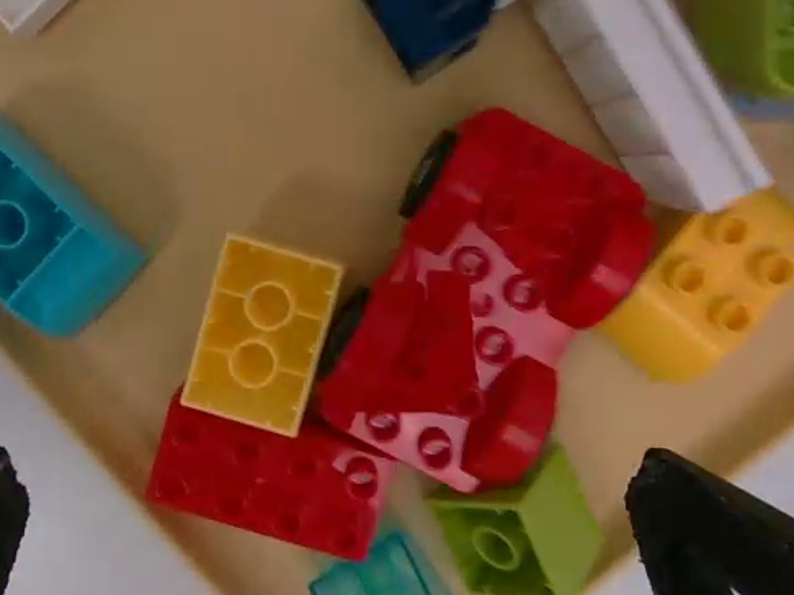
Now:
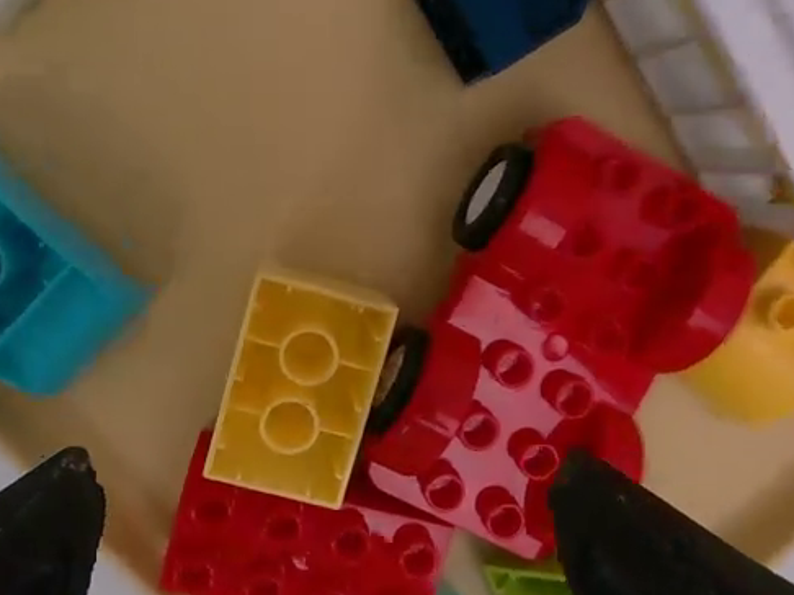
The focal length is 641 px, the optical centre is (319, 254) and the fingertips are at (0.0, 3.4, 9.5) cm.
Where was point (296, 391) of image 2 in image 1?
[258, 334]
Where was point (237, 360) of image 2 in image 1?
[209, 307]
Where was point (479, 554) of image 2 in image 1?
[423, 489]
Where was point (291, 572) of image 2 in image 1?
[253, 490]
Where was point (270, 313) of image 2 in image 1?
[237, 268]
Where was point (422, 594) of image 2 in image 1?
[366, 515]
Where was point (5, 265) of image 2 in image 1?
[28, 226]
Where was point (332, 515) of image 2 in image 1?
[289, 443]
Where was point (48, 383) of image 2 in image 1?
[60, 324]
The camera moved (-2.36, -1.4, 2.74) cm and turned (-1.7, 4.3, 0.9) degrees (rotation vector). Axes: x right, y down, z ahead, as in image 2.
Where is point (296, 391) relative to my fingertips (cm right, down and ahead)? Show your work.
In image 1: (258, 334)
Lens distortion: small
With the camera's turn undone = (258, 334) rotated by (1.7, -4.3, -0.9) degrees = (210, 317)
Shift in x = 210 - 296 = -86 px
Pixels from centre = 210 - 319 = -109 px
Depth = (focal length * move right - pixels from centre * move ahead) / shift = (641 * (-2.36) - (-109) * 2.74) / (-86) = (-1512.76 - (-298.66)) / (-86) = -1214.1 / (-86) = 14.1 cm
Right of the camera = (x - centre x) * depth / focal length = (296 - 319) * 14.1 / 641 = -0.5 cm
Down from the camera = (y - centre y) * depth / focal length = (391 - 254) * 14.1 / 641 = 3.0 cm
From the fingertips = (right, down, depth) - fingertips = (-0.5, 3.0, 14.1) - (0.0, 3.4, 9.5) = (-0.5, -0.4, 4.6) cm
Between the fingers? no
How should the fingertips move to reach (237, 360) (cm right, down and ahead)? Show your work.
In image 1: (209, 307)
Lens distortion: small
With the camera's turn undone = (209, 307) rotated by (1.7, -4.3, -0.9) degrees = (160, 291)
Shift in x = 160 - 237 = -77 px
Pixels from centre = 160 - 319 = -159 px
Depth = (focal length * move right - pixels from centre * move ahead) / shift = (641 * (-2.36) - (-159) * 2.74) / (-77) = (-1512.76 - (-435.66)) / (-77) = -1077.1 / (-77) = 14.0 cm
Right of the camera = (x - centre x) * depth / focal length = (237 - 319) * 14.0 / 641 = -1.8 cm
Down from the camera = (y - centre y) * depth / focal length = (360 - 254) * 14.0 / 641 = 2.3 cm
From the fingertips = (right, down, depth) - fingertips = (-1.8, 2.3, 14.0) - (0.0, 3.4, 9.5) = (-1.8, -1.1, 4.5) cm
Between the fingers? no
